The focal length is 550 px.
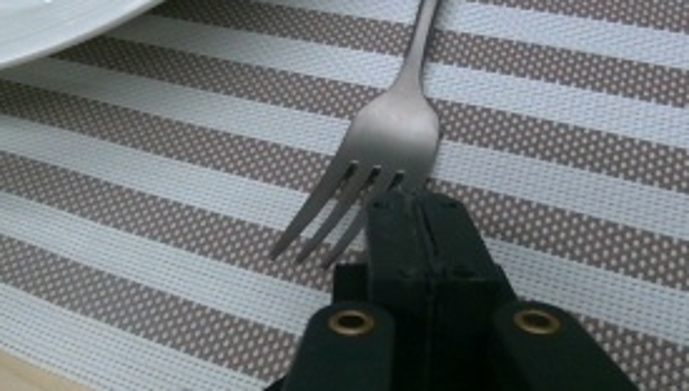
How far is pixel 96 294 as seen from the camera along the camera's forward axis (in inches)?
5.38

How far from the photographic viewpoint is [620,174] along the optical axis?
12.5cm

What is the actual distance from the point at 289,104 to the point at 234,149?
19 mm

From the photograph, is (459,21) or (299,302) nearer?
(299,302)

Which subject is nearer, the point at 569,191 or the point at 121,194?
the point at 569,191

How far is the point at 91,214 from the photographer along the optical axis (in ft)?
0.481

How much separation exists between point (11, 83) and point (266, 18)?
8.3 cm

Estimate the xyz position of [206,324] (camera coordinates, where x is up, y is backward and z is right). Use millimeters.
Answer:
(-30, -128, -32)

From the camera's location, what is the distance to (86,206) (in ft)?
0.486

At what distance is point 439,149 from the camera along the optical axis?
0.136m

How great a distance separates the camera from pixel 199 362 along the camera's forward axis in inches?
4.91

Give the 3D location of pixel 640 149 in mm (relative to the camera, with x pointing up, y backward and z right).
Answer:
(11, -126, 70)

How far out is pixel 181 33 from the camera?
0.552 feet

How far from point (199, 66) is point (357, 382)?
0.125 meters

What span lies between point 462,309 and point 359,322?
0.58 inches

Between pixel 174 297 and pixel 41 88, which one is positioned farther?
pixel 41 88

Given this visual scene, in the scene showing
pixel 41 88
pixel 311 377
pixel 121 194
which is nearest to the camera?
pixel 311 377

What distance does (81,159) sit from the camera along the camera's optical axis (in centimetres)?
15.5

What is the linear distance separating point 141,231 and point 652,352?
12.2 cm

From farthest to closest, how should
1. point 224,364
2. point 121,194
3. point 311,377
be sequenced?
point 121,194 > point 224,364 > point 311,377

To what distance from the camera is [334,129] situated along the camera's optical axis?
0.144 m

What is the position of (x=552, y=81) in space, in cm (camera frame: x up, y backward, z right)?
(2.9, -13.8, 5.3)

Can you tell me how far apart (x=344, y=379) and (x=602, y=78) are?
0.367 ft
